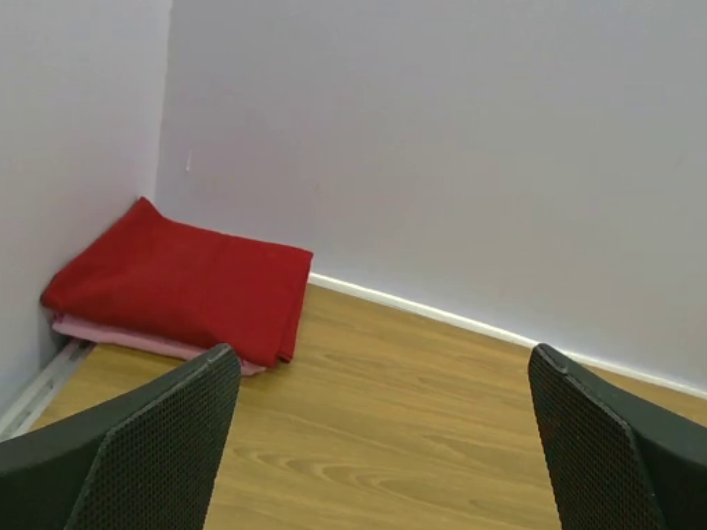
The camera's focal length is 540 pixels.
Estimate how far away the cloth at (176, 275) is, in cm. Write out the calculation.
Physical span ≈ 23.8 cm
Endpoints: (84, 252), (300, 307)
Span in the image = √((300 − 84)² + (307 − 252)²) = 223 px
Depth = focal length × physical span / span in the image = 540 × 23.8 / 223 = 57.6 cm
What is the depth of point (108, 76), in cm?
53.1
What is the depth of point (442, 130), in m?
0.693
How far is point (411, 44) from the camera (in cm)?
64.1
